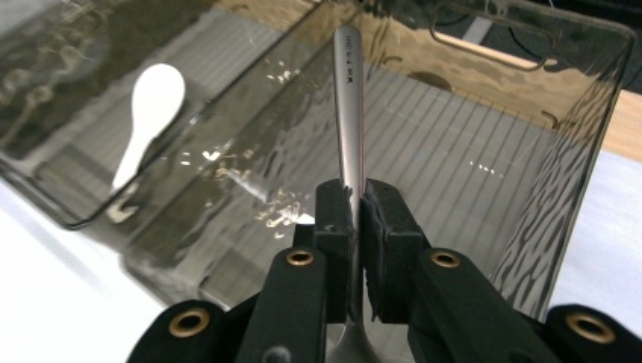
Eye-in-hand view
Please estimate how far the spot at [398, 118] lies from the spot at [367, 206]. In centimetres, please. 18.6 cm
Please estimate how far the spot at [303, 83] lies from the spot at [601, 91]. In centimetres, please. 17.4 cm
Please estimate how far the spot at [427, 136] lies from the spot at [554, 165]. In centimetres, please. 8.4 cm
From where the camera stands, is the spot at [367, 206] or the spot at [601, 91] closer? the spot at [367, 206]
